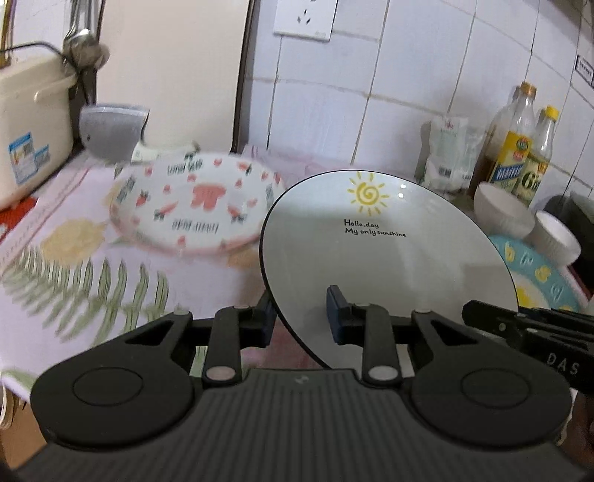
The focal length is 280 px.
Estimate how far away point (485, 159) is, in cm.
44.4
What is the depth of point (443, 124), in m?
0.40
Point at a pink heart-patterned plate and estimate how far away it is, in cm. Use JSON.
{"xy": [199, 203], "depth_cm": 31.6}
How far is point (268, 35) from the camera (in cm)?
34.7
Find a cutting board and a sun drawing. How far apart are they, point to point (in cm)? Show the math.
Cutting board: at (174, 60), depth ≈ 33.1 cm
Sun drawing: at (368, 194), depth ≈ 24.3 cm
Difference across the image ≈ 33.5 cm
Depth difference = 33.1 − 24.3 = 8.8 cm
Distance = √(difference across the image² + depth difference²) = √(33.5² + 8.8²) = 34.6 cm
